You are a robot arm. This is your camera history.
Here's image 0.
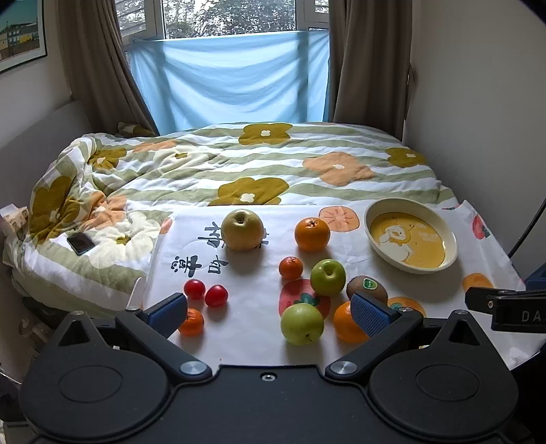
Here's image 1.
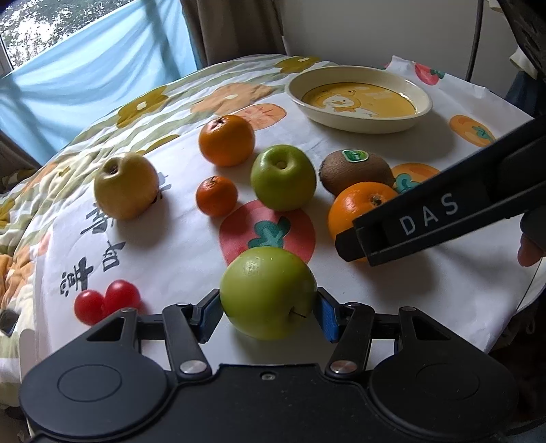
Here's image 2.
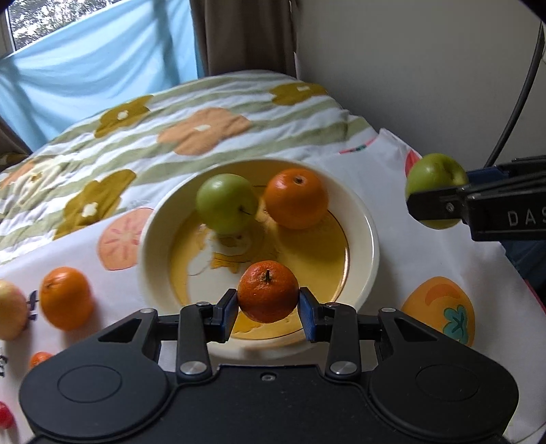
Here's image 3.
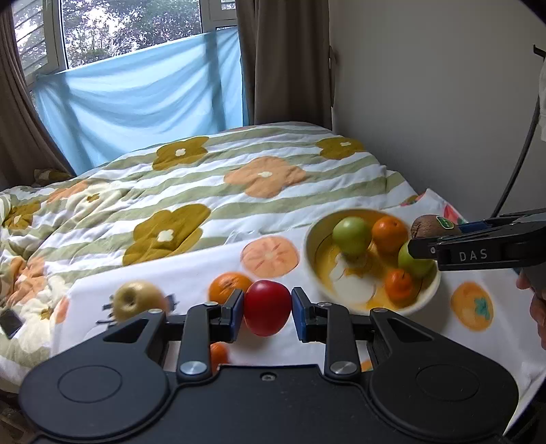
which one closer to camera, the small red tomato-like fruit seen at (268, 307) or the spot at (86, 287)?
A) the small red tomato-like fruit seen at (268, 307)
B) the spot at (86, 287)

A

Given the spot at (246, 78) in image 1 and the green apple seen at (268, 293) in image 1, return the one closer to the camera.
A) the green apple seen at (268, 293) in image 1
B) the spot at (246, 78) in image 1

A

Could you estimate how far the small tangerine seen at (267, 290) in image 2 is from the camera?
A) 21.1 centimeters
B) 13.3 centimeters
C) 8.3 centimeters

B

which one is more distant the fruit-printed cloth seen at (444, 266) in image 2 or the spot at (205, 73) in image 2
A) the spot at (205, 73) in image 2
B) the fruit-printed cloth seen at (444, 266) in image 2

A

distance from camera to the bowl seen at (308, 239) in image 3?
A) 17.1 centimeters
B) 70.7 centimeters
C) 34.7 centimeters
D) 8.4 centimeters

C

